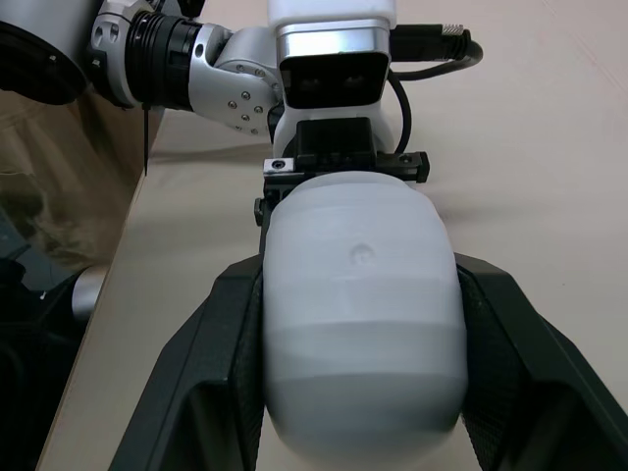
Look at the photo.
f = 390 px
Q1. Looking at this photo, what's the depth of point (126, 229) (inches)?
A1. 10.7 in from the camera.

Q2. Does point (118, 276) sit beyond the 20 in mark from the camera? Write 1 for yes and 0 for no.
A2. 0

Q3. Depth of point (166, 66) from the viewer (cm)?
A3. It's 24.8 cm away.

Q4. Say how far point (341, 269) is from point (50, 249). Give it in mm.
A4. Looks like 932 mm.

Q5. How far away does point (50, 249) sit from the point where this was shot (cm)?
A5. I'd estimate 80.9 cm.

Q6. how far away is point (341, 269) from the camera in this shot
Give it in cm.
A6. Maybe 7.3 cm.

